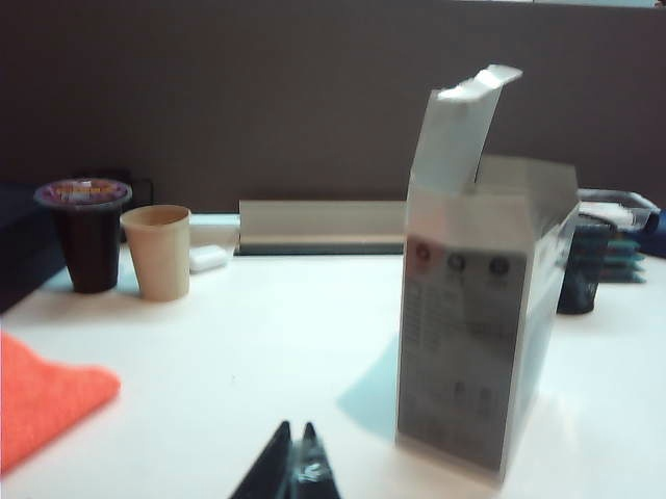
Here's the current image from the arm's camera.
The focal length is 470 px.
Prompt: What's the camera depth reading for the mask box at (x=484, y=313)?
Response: 0.276 m

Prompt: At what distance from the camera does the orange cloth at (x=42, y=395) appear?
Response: 0.372 m

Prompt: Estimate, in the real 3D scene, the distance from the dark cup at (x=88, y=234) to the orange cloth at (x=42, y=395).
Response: 0.196 m

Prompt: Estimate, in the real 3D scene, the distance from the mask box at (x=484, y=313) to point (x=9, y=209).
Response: 0.543 m

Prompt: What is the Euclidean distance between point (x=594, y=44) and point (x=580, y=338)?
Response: 0.476 m

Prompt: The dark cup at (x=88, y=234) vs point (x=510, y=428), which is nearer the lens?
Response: point (x=510, y=428)

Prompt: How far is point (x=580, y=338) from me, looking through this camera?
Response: 0.491 m

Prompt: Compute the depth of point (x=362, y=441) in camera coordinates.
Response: 0.351 m

